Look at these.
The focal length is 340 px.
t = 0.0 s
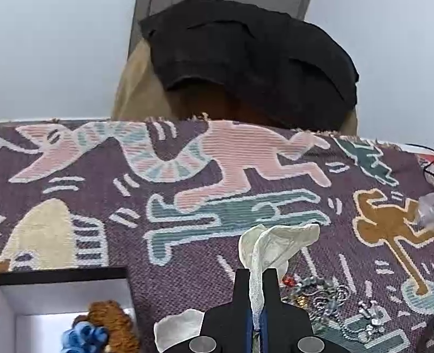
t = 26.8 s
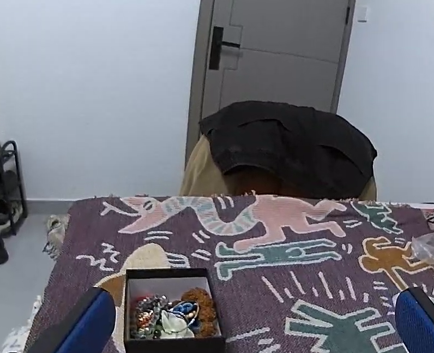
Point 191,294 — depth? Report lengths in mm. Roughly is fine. Looks like 389mm.
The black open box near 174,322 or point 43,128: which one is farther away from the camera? It's point 43,128.
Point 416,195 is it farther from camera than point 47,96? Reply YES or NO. NO.
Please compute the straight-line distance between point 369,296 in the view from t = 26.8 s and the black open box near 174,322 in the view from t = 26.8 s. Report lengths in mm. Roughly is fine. Best guess: 303mm.
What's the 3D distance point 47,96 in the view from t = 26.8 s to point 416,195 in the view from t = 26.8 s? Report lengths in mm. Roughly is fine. Close to 1910mm.
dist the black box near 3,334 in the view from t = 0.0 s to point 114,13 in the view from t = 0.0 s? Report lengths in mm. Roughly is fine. Approximately 1544mm.
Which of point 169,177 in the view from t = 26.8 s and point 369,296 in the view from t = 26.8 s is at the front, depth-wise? It's point 369,296 in the view from t = 26.8 s.
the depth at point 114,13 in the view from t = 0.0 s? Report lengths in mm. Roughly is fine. The camera is 1405mm from point 114,13 in the view from t = 0.0 s.
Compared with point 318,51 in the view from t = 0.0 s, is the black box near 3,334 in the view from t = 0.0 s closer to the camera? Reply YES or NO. YES.
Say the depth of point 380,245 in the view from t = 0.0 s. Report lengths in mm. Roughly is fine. Looks like 377mm.
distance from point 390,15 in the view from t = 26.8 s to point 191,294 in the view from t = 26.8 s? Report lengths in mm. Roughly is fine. Just about 1639mm.
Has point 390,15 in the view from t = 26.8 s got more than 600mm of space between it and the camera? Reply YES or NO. YES.
